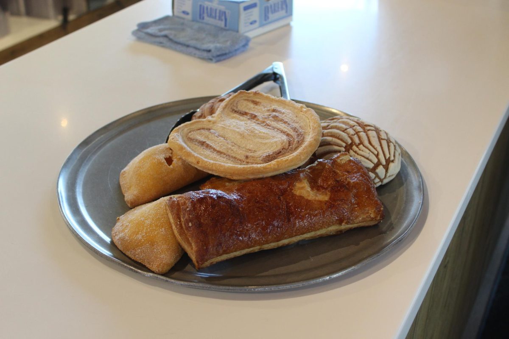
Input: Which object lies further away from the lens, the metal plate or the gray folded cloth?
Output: The gray folded cloth
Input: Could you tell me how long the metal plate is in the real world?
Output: Roughly 30.3 cm
